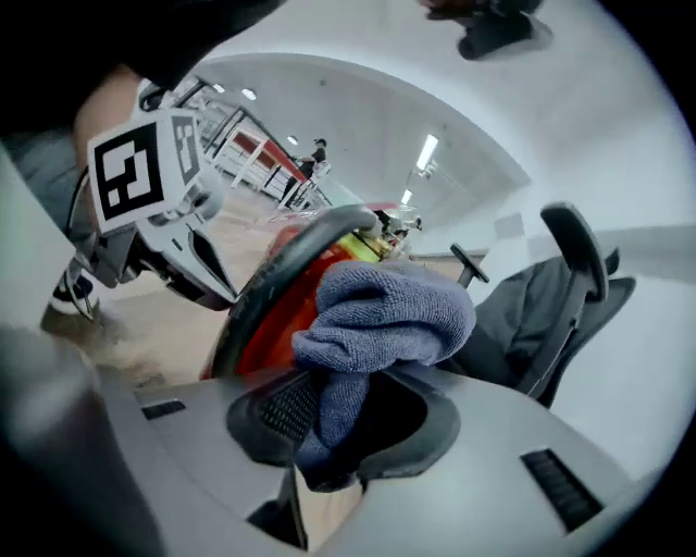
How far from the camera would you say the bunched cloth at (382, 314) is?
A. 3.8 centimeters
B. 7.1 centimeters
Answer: B
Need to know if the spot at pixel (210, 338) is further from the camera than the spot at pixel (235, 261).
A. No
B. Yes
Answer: A
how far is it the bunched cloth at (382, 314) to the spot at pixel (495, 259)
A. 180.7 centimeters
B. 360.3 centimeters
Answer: A
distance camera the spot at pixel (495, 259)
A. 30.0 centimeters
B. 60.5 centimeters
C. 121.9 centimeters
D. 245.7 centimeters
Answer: C
